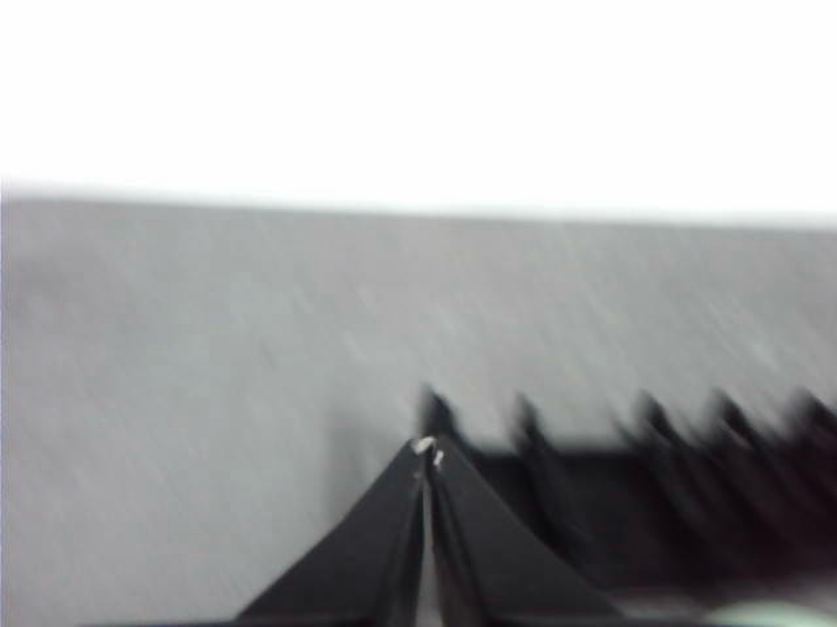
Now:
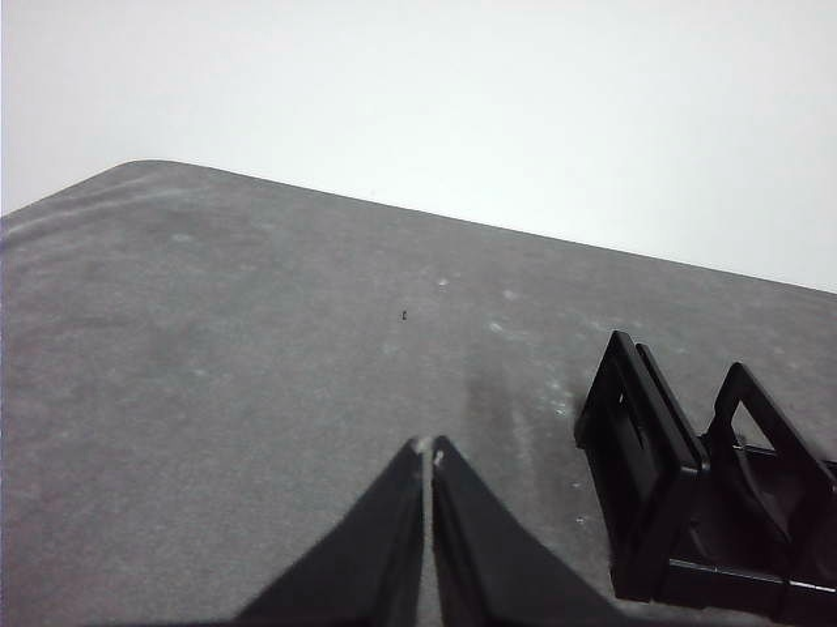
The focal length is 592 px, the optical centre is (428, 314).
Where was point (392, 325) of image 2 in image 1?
[258, 367]
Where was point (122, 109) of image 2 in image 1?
out of view
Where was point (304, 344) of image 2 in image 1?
[176, 413]
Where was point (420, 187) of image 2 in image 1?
[277, 175]
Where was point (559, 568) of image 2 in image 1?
on the gripper
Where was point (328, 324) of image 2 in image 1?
[198, 381]
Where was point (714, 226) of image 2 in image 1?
[558, 174]
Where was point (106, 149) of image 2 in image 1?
out of view
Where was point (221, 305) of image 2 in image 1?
[93, 383]
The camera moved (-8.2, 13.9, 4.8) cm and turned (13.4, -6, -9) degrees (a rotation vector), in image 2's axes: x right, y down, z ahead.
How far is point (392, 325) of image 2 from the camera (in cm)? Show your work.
Same point in image 1: (258, 367)
Lens distortion: small
With the camera's turn undone = (258, 367) rotated by (-13.4, 6, 9) degrees = (300, 485)
Parallax in y = 485 - 325 = 160 px
Pixels from centre = 485 - 314 = 171 px
Depth = (focal length × move down - pixels from centre × move ahead) / parallax = (592 × 13.9 - 171 × 4.8) / 160 = (8228.8 - 820.8) / 160 = 7408 / 160 = 46.3 cm
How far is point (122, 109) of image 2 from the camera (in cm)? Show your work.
Same point in image 1: out of view, so can't triangulate
Depth by eye ≈ 70.0 cm
